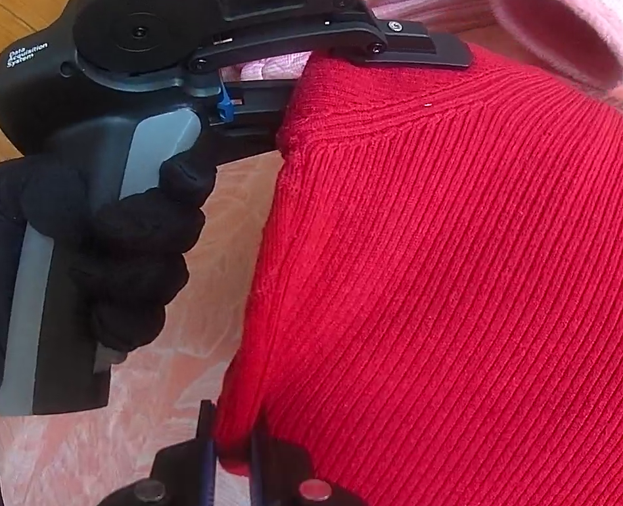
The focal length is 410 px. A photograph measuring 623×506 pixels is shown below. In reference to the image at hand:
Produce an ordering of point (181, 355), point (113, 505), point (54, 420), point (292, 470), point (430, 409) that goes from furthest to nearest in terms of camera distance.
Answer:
1. point (54, 420)
2. point (181, 355)
3. point (430, 409)
4. point (292, 470)
5. point (113, 505)

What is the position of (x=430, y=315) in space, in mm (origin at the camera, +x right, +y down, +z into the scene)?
(37, 18, 118)

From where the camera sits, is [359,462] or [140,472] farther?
[140,472]

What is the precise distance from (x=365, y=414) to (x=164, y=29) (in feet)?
0.421

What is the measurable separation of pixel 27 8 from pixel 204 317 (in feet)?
5.171

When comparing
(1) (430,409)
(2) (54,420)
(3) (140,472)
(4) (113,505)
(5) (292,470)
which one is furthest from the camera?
(2) (54,420)

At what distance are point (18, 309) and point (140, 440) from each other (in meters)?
0.213

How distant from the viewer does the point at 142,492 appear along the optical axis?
0.065m

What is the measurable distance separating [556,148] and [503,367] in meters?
0.079

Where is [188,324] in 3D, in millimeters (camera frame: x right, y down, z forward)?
(-99, 57, 309)

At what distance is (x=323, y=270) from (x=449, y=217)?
4.5cm

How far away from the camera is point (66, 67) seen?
0.093 metres

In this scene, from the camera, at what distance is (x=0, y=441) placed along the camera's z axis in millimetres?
377

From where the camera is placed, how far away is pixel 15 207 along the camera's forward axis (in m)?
0.104

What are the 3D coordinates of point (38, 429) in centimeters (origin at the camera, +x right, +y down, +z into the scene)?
(-30.4, 19.4, 34.4)

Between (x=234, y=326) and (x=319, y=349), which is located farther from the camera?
(x=234, y=326)

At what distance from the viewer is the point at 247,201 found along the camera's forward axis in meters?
0.359

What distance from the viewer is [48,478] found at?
0.291m

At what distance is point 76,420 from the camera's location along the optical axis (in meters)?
0.317

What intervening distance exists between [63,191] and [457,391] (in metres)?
0.132

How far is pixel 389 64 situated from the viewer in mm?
142

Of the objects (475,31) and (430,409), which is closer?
(430,409)

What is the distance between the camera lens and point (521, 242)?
0.116 m
